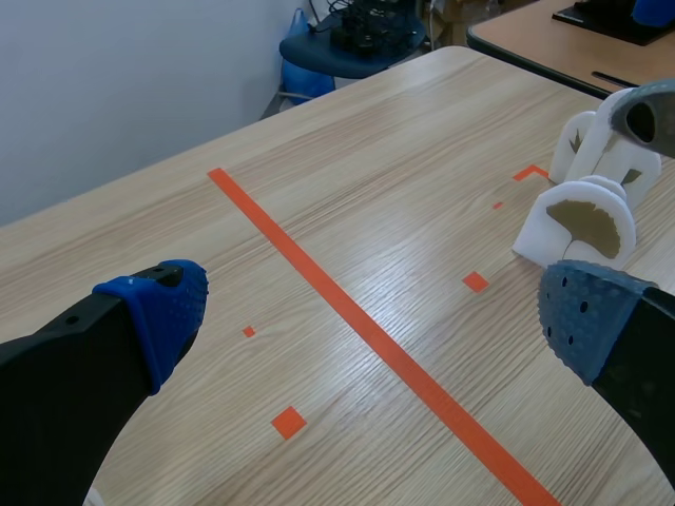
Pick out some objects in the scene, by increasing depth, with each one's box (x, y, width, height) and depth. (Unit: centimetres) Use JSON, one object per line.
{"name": "white foam block", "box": [581, 175, 47, 26], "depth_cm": 35.5}
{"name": "white foam block", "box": [513, 181, 123, 88], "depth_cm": 37.1}
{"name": "white foam block", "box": [594, 138, 68, 72], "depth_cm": 39.0}
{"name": "white foam block", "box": [548, 111, 47, 73], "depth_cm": 44.4}
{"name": "black flat tray", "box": [553, 6, 122, 40], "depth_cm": 76.0}
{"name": "dark blue chair", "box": [279, 0, 146, 79], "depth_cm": 147.7}
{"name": "black cable bundle", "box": [328, 0, 86, 57], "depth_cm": 148.5}
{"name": "blue plastic bag", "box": [282, 8, 52, 96], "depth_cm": 186.4}

